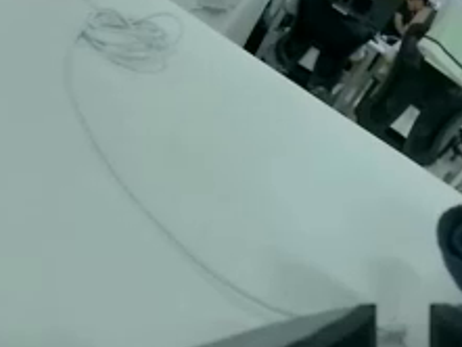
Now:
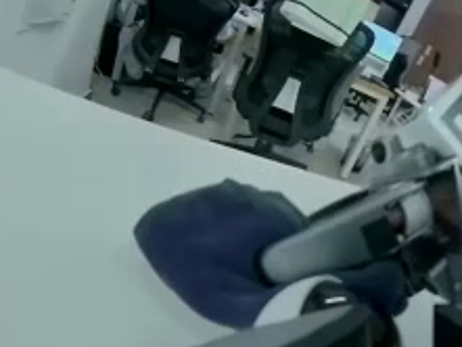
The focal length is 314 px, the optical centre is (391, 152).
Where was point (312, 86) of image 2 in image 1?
[428, 118]
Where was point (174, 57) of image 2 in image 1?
[310, 65]
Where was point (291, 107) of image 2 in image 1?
[406, 132]
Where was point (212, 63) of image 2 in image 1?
[339, 78]
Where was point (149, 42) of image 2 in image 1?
[290, 48]
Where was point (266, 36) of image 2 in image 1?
[397, 65]
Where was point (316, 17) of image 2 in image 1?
[448, 57]
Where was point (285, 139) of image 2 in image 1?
hidden
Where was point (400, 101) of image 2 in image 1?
out of view
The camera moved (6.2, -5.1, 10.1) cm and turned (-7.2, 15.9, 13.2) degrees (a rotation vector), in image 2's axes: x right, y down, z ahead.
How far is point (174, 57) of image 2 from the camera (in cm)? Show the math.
In image 1: (310, 65)
Lens distortion: too large to triangulate
Depth by eye ≈ 151.5 cm
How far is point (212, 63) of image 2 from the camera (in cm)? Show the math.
In image 1: (339, 78)
Lens distortion: too large to triangulate
Depth by eye ≈ 172.7 cm
